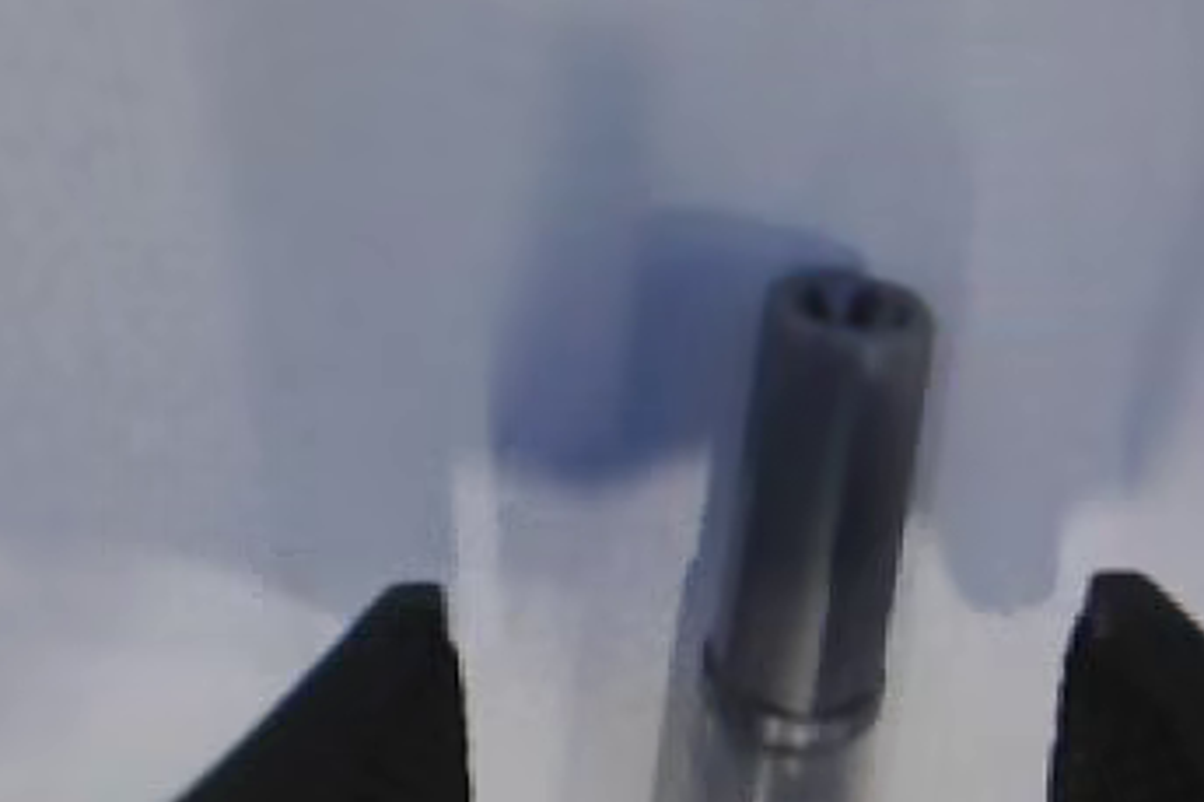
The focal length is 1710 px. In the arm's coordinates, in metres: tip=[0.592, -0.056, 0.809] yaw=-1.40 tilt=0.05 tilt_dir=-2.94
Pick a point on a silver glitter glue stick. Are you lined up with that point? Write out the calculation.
Silver glitter glue stick: pixel (757, 796)
Where the gripper would land: (753, 622)
Gap right in the picture ≈ 0.000 m
Gap up in the picture ≈ -0.015 m
Picture right, in the arm's axes = (cos(yaw), sin(yaw)) = (cos(-1.40), sin(-1.40)) = (0.170, -0.985)
Picture up, in the arm's axes = (-sin(yaw), cos(yaw)) = (0.985, 0.170)
Move = gap right * picture right + gap up * picture up = 0.000 * (0.170, -0.985) + (-0.015) * (0.985, 0.170) = (-0.015, -0.003) m
Goal = tip + move = (0.592, -0.056) + (-0.015, -0.003) = (0.577, -0.059) m
Distance to move = sqrt((-0.015)^2 + (-0.003)^2) = 0.015 m
Lined up (within 0.02 m)? 0.015 < 0.02, so yes
